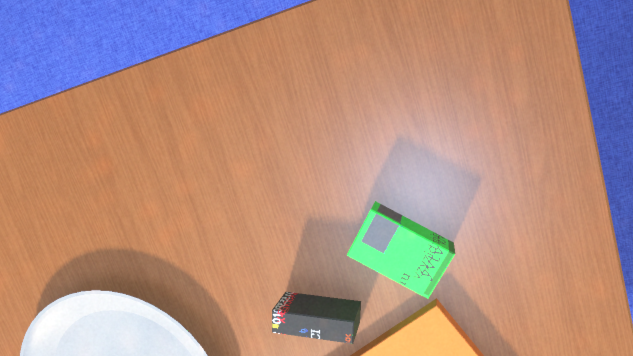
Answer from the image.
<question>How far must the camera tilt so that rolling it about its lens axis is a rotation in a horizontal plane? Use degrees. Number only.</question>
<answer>19</answer>
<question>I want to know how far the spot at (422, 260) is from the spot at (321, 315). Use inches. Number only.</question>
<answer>3</answer>
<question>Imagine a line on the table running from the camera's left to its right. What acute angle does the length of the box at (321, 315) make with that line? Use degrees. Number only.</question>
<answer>2</answer>
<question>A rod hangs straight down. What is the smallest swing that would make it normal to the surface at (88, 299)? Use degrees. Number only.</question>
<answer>32</answer>
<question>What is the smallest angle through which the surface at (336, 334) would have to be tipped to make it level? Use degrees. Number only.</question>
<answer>0</answer>
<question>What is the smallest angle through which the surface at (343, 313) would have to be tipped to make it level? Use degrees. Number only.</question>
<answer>90</answer>
